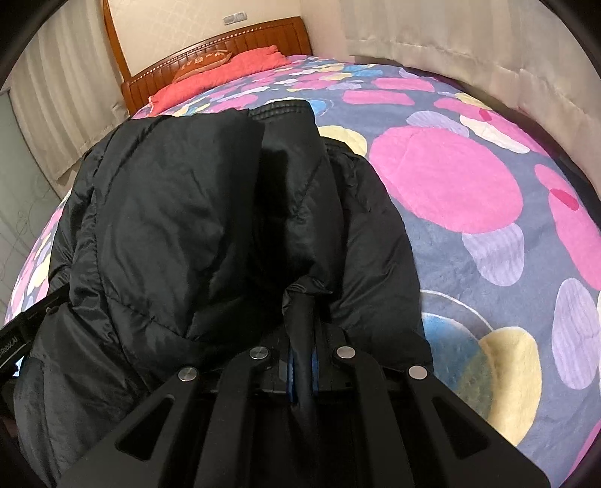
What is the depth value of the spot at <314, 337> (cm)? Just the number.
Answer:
9.1
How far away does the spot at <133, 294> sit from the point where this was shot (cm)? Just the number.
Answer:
7.7
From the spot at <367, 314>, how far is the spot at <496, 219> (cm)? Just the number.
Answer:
13.6
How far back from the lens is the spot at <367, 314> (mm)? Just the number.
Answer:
109
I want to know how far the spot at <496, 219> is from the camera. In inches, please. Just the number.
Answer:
5.3
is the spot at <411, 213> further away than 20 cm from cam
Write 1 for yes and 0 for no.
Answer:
0
